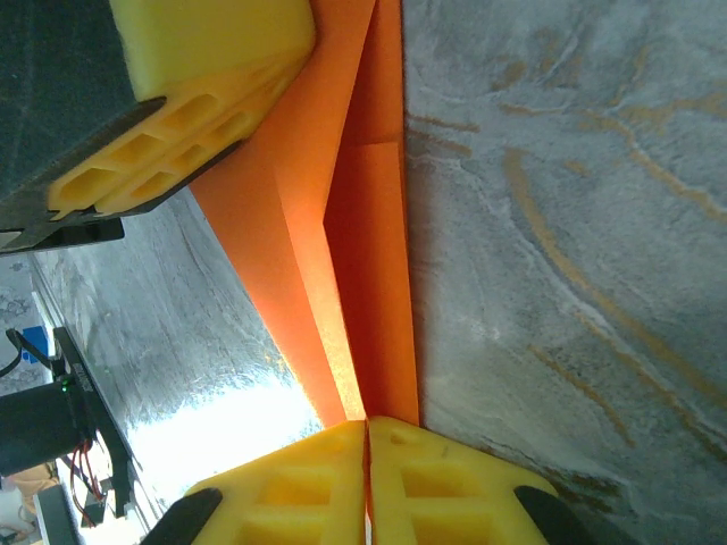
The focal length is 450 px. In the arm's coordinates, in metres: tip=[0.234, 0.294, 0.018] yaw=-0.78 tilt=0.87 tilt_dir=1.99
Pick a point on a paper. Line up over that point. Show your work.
Paper: pixel (369, 249)
Where the gripper would land: (385, 433)
Offset right in the picture ≈ -0.001 m
Offset up in the picture ≈ 0.041 m
Picture right, in the arm's axes = (cos(yaw), sin(yaw)) = (cos(-0.78), sin(-0.78)) = (0.711, -0.703)
Picture up, in the arm's axes = (-sin(yaw), cos(yaw)) = (0.703, 0.711)
Move = offset right × picture right + offset up × picture up = -0.001 × (0.711, -0.703) + 0.041 × (0.703, 0.711) = (0.028, 0.030) m
Goal = tip + move = (0.234, 0.294) + (0.028, 0.030) = (0.262, 0.324) m
Distance to move = √(0.028² + 0.030²) = 0.041 m
Already lined up (within 0.02 m)? 0.041 ≥ 0.02, so no
